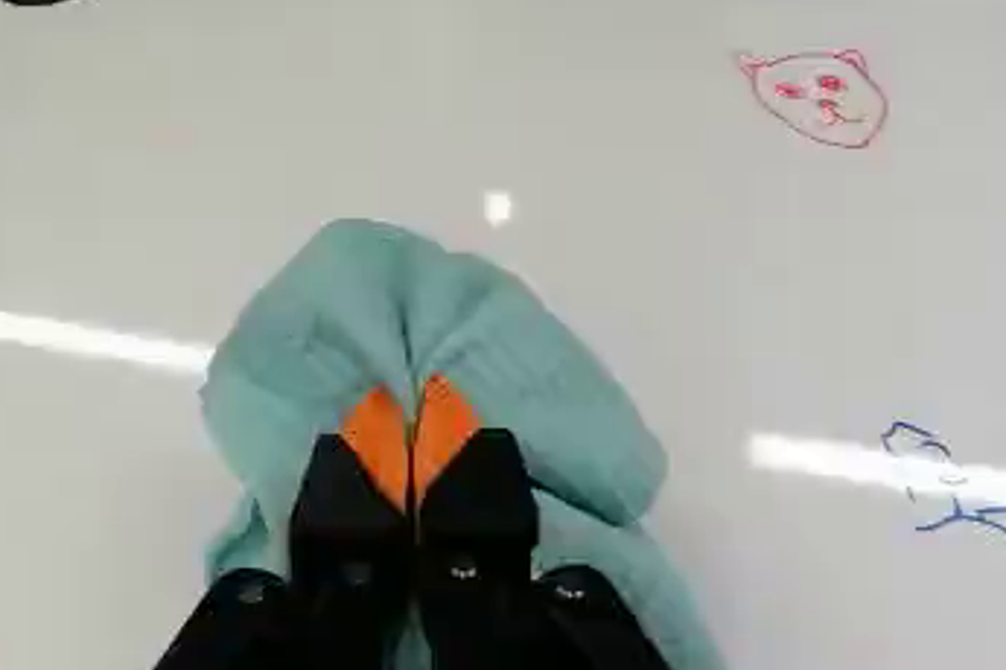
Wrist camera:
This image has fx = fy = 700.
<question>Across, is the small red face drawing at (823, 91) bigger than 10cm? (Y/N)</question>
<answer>N</answer>
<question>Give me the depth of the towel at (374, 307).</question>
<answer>20.4cm</answer>
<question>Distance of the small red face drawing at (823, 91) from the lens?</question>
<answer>41.6cm</answer>
